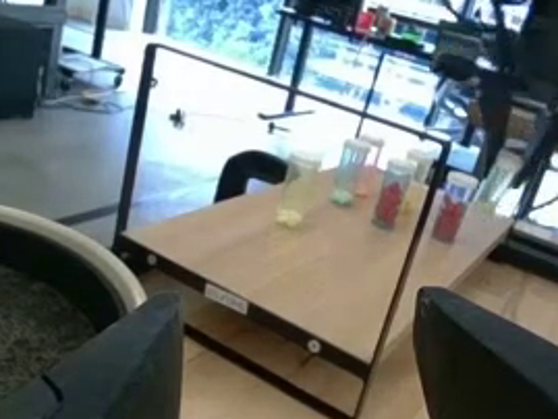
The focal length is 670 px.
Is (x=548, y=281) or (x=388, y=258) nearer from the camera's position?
(x=388, y=258)

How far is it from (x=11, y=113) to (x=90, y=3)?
60.11 inches

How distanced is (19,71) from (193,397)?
3.203 metres

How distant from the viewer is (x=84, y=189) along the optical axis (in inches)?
104.83

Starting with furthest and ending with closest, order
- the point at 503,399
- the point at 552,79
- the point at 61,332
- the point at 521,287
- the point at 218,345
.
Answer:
the point at 521,287 > the point at 552,79 > the point at 218,345 > the point at 61,332 > the point at 503,399

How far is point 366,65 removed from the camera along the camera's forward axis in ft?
13.755

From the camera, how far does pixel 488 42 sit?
607mm

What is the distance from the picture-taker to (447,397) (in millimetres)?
94

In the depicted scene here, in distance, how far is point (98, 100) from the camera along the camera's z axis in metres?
3.897

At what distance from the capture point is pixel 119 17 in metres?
4.717

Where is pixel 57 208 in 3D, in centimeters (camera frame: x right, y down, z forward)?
(-82.9, -0.5, 245.1)

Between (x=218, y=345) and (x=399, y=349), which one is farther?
(x=399, y=349)

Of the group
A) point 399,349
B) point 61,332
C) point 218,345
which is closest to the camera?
point 61,332

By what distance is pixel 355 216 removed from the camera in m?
0.608

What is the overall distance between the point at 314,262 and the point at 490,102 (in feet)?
0.817

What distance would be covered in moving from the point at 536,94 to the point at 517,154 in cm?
6.0

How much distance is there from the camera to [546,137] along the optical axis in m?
0.620

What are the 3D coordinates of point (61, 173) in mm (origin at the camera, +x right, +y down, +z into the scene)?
(-921, -154, 2774)

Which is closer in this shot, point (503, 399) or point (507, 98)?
point (503, 399)

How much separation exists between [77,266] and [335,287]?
0.862ft

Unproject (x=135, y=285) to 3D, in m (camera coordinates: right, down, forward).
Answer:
(-0.047, 0.024, 0.215)

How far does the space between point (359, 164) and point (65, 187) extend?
2209 millimetres

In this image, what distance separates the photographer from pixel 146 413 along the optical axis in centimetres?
7.8
